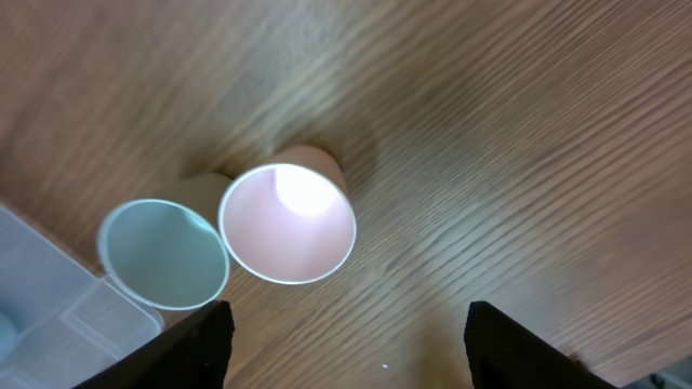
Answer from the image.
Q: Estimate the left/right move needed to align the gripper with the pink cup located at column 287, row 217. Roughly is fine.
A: From here, 4 centimeters to the left.
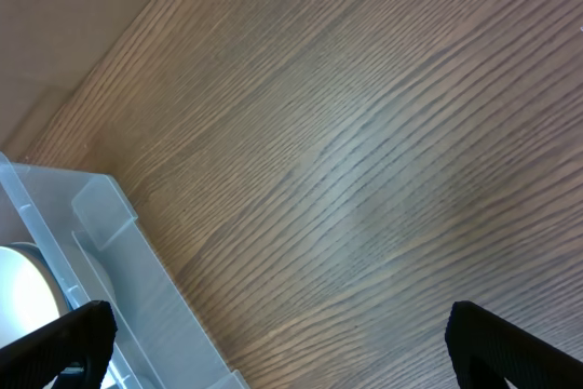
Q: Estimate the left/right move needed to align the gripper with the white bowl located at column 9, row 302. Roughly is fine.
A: From here, 30 centimeters to the left.
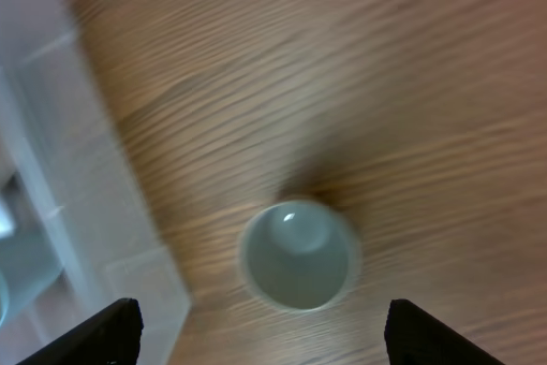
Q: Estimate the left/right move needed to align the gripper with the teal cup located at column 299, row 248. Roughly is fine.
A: From here, 4 centimeters to the right.
